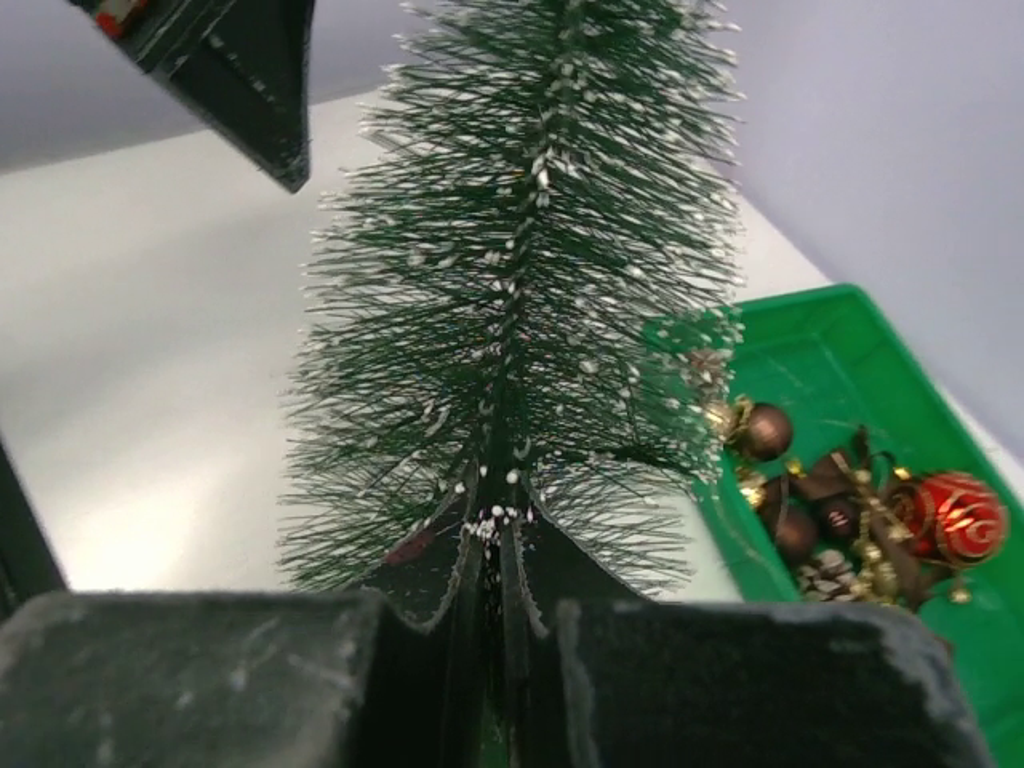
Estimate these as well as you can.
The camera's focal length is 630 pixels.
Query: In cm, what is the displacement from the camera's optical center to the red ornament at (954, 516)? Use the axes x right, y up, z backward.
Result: (32.5, -9.3, -45.5)
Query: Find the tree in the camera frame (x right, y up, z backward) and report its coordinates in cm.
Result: (0.7, 3.6, -12.9)
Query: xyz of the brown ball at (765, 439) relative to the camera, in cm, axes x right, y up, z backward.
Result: (19.7, -3.9, -48.5)
